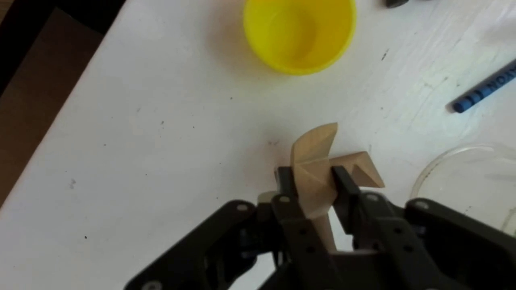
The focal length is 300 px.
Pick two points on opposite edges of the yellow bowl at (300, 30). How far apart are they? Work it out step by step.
Actual size ≈ 5.4 cm
Edges: (246, 37), (352, 37)
Apparent size = 352 − 246 = 106 px
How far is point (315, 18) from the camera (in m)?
0.175
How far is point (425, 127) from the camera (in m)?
0.192
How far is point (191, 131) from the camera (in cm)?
18.9
